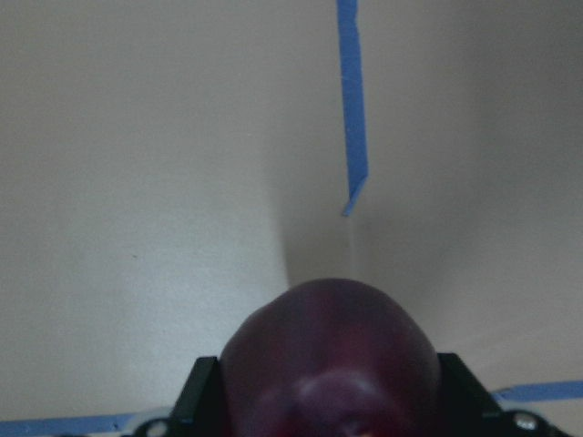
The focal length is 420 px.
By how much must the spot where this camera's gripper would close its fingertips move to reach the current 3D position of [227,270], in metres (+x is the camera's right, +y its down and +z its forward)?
(-0.045, -0.032, 0.050)

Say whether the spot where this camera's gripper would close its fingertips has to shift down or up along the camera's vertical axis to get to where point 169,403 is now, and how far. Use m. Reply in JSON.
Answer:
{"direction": "down", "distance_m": 0.039}

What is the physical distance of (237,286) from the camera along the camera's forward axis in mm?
211

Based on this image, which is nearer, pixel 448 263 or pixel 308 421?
pixel 308 421

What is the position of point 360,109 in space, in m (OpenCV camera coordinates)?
(0.031, -0.051, 0.198)

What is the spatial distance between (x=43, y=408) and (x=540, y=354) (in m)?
0.26

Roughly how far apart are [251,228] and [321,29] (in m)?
0.10

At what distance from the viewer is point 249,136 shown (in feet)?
0.66

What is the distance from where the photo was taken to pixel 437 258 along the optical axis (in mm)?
205

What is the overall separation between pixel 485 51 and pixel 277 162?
0.355 feet

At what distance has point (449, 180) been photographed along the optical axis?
0.658 ft

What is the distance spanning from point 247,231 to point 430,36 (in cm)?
12.4

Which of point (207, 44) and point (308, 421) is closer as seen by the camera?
point (308, 421)

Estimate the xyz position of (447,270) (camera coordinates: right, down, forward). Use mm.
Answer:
(75, 25, 206)

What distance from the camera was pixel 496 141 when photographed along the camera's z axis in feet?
0.65

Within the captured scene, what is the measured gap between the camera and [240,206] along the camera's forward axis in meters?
0.21

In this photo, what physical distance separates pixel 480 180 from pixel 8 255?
23.6 cm

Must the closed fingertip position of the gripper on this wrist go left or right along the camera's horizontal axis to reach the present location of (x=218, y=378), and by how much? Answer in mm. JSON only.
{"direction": "left", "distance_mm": 37}

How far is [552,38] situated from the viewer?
0.19 meters

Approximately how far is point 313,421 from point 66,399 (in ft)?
0.54

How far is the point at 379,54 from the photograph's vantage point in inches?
7.68

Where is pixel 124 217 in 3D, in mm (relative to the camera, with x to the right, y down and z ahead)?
(-83, -1, 209)

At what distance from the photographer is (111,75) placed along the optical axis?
0.660ft

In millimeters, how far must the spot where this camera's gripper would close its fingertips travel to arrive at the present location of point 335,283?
33
